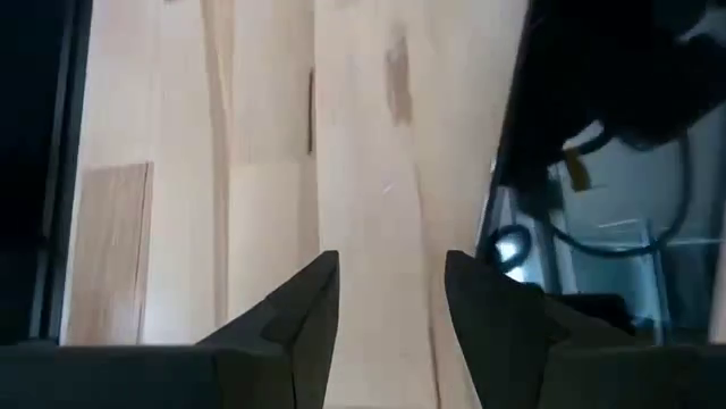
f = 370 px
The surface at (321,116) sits 0.168 m from the camera.
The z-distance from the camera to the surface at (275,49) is 0.182 m.
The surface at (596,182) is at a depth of 0.135 m.
